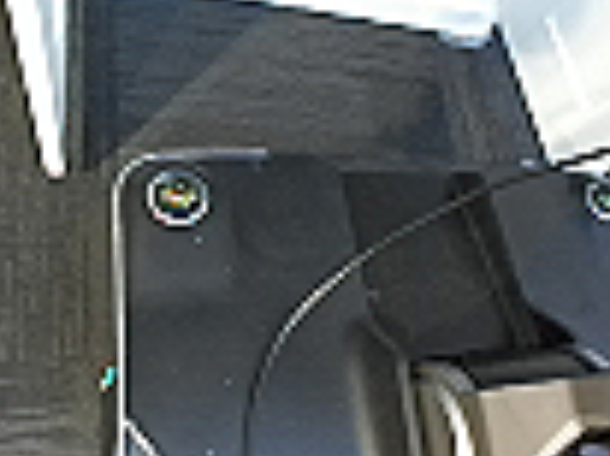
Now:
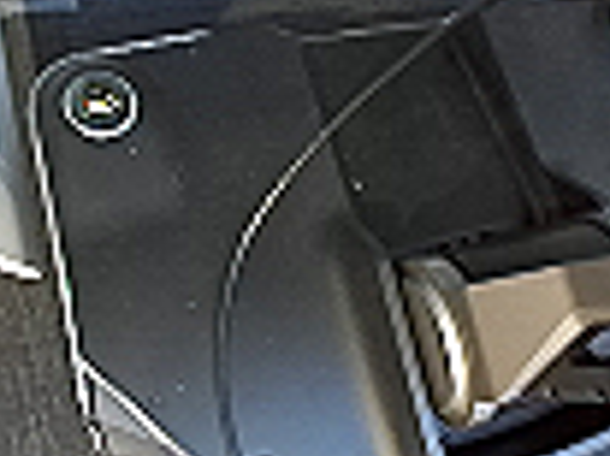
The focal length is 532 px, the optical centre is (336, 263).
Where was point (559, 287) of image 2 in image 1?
[563, 396]
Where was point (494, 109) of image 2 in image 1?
[488, 251]
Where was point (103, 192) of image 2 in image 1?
[168, 271]
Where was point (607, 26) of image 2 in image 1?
[578, 200]
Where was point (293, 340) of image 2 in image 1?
[314, 425]
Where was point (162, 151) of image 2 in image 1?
[222, 244]
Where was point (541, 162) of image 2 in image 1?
[527, 301]
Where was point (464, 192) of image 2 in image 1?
[462, 316]
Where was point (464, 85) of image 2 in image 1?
[465, 228]
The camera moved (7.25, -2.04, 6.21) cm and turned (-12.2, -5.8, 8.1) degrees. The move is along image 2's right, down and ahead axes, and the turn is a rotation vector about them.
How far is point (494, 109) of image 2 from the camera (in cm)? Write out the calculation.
Match in image 1: (488, 251)
Lens distortion: small
Corrected for the turn = (488, 251) rotated by (12.2, 5.8, -8.1) degrees = (543, 106)
Disparity in x = 543 - 494 = 49 px
Pixels from centre = 543 - 336 = 207 px
Depth = (focal length * move right - pixels from centre * move ahead) / disparity = (532 * 7.25 - 207 * 6.21) / 49 = (3857 - 1285.47) / 49 = 2571.53 / 49 = 52.5 cm
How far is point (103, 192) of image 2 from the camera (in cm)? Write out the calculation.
Match in image 1: (168, 271)
Lens distortion: small
Corrected for the turn = (168, 271) rotated by (12.2, 5.8, -8.1) degrees = (218, 178)
Disparity in x = 218 - 103 = 115 px
Pixels from centre = 218 - 336 = -118 px
Depth = (focal length * move right - pixels from centre * move ahead) / disparity = (532 * 7.25 - (-118) * 6.21) / 115 = (3857 - (-732.78)) / 115 = 4589.78 / 115 = 39.9 cm
